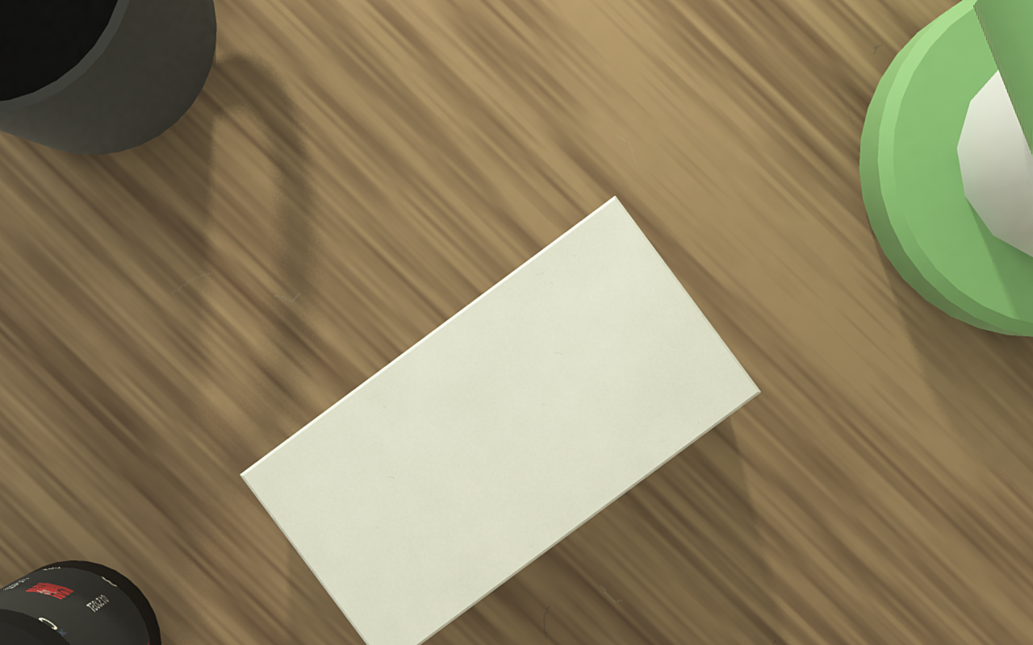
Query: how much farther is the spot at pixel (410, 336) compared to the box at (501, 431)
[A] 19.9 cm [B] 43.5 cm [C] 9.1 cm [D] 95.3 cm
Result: [C]
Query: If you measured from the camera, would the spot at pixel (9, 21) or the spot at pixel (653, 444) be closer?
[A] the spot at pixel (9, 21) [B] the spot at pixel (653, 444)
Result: [B]
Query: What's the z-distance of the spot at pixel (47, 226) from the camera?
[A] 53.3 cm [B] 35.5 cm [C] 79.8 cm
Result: [A]
